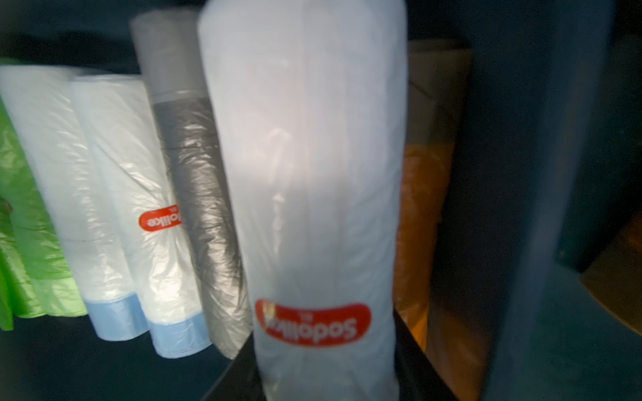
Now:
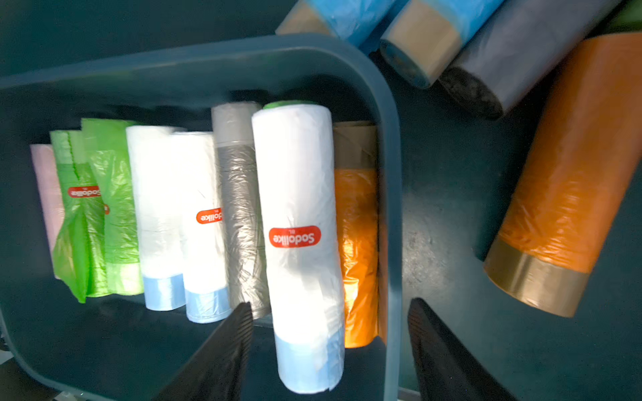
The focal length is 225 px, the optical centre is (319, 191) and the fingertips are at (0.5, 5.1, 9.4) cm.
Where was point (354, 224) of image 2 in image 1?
[409, 240]
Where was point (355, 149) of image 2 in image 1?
[424, 104]
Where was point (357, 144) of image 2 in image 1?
[429, 93]
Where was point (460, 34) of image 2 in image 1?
out of view
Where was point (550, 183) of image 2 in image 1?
out of view
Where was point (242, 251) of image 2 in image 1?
[217, 275]
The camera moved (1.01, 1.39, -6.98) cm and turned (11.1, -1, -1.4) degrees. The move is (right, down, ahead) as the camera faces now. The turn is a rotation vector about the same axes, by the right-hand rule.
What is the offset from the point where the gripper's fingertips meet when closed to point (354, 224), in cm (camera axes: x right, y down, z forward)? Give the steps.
Same point in image 1: (409, 240)
Lens distortion: small
Without the rotation = (409, 240) rotated by (-11.1, 1, 1.4) degrees = (418, 291)
Parallax in y = 291 - 224 = 67 px
Pixels from centre = 291 - 191 = 100 px
Depth = (focal length · move down - pixels from centre · move ahead) / parallax = (225 · 1.39 - 100 · (-6.98)) / 67 = (312.75 - (-698)) / 67 = 1010.75 / 67 = 15.1 cm
Right of the camera ≈ 2.3 cm
Down from the camera ≈ 2.0 cm
From the fingertips = (right, down, depth) - fingertips = (2.3, 2.0, 15.1) - (0.5, 5.1, 9.4) = (1.8, -3.1, 5.7) cm
Between the fingers? no
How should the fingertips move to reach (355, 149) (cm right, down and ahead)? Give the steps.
Same point in image 1: (424, 104)
Lens distortion: small
Without the rotation = (424, 104) rotated by (-11.1, 1, 1.4) degrees = (425, 153)
Parallax in x = 425 - 355 = 70 px
Pixels from centre = 425 - 319 = 106 px
Depth = (focal length · move right - pixels from centre · move ahead) / parallax = (225 · 1.01 - 106 · (-6.98)) / 70 = (227.25 - (-739.88)) / 70 = 967.13 / 70 = 13.8 cm
Right of the camera ≈ 2.2 cm
Down from the camera ≈ -2.4 cm
From the fingertips = (right, down, depth) - fingertips = (2.2, -2.4, 13.8) - (0.5, 5.1, 9.4) = (1.7, -7.5, 4.4) cm
Between the fingers? no
